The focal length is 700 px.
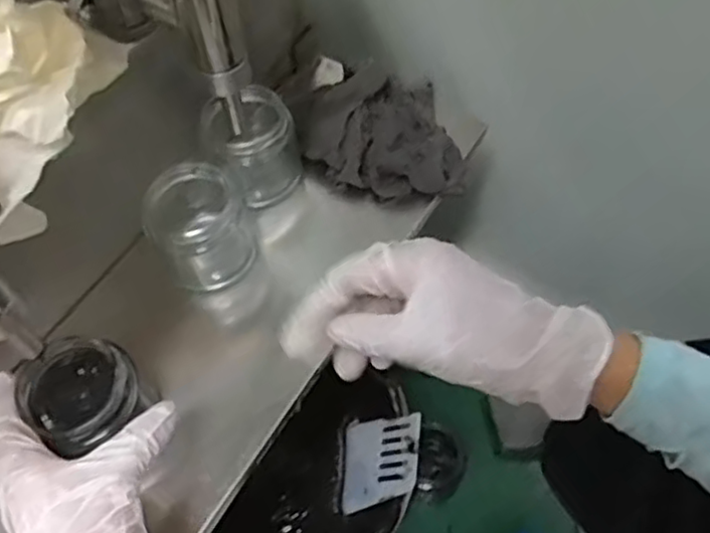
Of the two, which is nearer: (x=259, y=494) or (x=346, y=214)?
(x=346, y=214)

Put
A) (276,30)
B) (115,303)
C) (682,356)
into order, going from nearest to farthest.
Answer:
(682,356)
(115,303)
(276,30)

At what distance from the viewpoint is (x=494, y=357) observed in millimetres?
306

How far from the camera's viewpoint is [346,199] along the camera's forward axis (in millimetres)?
525

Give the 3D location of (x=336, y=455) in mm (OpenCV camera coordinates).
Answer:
(-19, 195, 730)

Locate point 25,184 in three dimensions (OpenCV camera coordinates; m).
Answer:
(-0.169, -0.042, 0.362)

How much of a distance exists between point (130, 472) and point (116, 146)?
0.883 feet

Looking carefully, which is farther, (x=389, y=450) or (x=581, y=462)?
(x=389, y=450)

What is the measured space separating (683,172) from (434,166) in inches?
9.41

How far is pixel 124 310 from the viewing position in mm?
502

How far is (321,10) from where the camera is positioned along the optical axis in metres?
0.684

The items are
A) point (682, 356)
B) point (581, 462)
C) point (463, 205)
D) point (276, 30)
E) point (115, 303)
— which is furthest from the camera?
point (463, 205)

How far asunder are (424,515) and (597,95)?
17.19 inches

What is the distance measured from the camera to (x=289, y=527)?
698 mm

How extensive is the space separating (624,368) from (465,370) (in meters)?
0.068

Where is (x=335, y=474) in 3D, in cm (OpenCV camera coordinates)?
(-2.0, 21.4, 72.5)

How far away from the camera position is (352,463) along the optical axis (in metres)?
0.715

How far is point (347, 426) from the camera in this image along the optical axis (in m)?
0.736

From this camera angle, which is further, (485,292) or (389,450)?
(389,450)

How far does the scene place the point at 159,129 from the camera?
551 mm

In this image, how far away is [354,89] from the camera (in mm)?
494

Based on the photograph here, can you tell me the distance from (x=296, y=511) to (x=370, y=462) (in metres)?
0.094

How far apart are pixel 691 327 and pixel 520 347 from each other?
481mm
